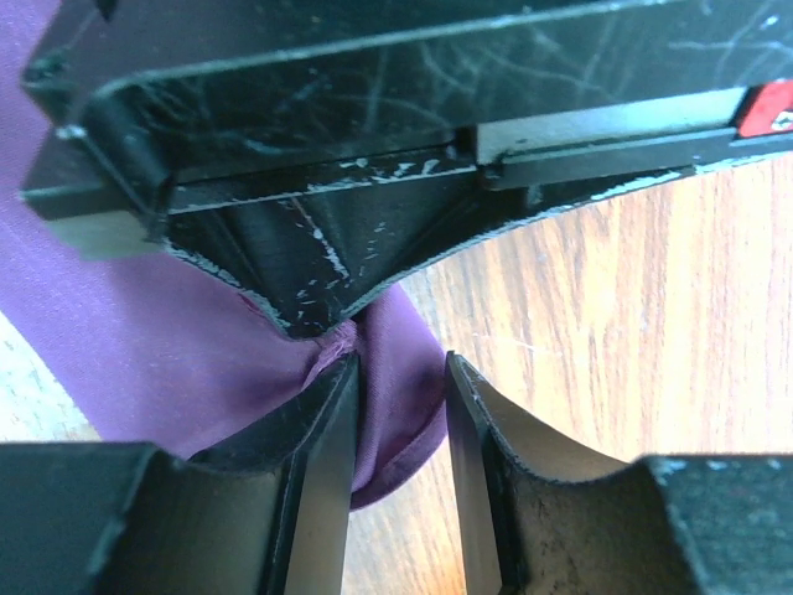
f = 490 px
How much space is there between your fingertips and the cloth @ (157, 350)? Answer in a sentence. Answer: The separation between the fingertips and the cloth @ (157, 350) measures 7.1 cm.
